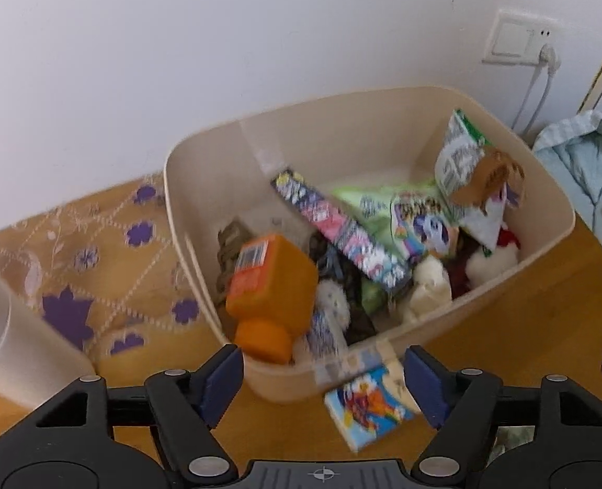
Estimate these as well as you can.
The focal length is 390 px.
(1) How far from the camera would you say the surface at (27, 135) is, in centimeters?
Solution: 32 centimeters
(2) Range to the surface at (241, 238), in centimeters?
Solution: 34 centimeters
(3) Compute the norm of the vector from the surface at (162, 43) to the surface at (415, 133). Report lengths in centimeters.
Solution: 28 centimeters
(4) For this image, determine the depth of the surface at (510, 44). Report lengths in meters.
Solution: 0.47 meters
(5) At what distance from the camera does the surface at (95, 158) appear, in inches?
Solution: 15 inches
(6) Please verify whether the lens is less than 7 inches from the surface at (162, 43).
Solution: nope
